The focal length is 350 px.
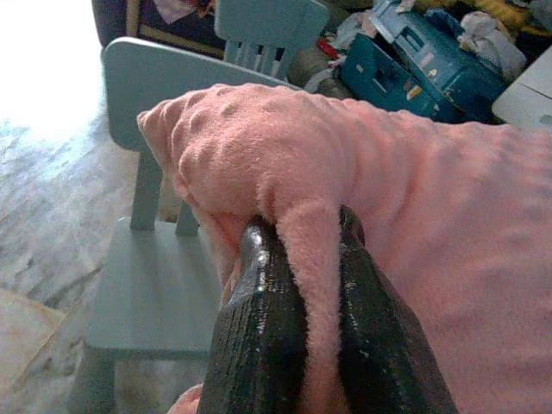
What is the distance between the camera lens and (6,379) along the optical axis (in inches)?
27.42

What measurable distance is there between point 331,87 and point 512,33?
54.5 centimetres

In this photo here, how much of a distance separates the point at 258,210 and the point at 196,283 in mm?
607

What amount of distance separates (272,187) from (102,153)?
1271 mm

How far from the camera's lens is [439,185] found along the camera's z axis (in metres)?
0.127

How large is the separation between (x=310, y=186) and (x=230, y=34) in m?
1.215

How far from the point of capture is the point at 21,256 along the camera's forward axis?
0.850m

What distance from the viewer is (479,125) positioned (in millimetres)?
186

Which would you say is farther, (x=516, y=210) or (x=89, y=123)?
(x=89, y=123)

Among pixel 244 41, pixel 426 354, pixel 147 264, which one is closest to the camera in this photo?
pixel 426 354

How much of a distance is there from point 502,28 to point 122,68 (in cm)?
93.2

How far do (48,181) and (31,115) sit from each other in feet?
1.137

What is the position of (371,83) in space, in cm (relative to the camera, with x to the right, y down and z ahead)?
(28.9, -39.4, 110.4)

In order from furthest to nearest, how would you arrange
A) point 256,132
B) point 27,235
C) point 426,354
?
point 27,235 → point 256,132 → point 426,354

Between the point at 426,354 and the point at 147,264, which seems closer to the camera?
the point at 426,354

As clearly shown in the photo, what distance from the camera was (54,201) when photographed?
0.984 meters

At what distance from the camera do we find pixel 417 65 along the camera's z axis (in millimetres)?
947

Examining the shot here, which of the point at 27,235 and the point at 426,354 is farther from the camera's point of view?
the point at 27,235

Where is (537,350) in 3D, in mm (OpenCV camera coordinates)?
(67, 37, 91)

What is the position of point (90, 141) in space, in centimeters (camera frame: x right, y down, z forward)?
(-65.5, -23.2, 120.8)

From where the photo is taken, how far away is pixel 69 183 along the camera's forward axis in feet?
3.428

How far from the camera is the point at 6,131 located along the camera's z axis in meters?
1.110

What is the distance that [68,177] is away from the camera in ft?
3.476
